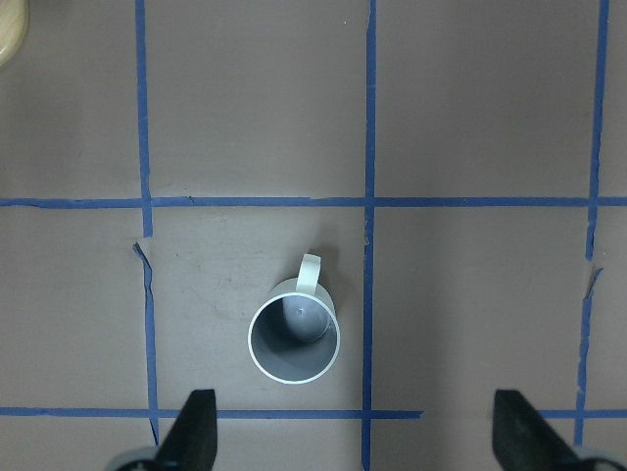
Input: what is distance between pixel (454, 343) and pixel (148, 311)
Answer in millimetres.
Output: 341 millimetres.
Input: Give me the range from the camera to pixel (178, 18). Answer in millimetres.
Output: 474 millimetres.
Input: Camera-to-pixel (148, 311) range? Answer in millimetres.
Output: 504 millimetres.
Input: So how far is pixel (37, 398) from pixel (254, 234)? Answer in millimetres.
Output: 312 millimetres.
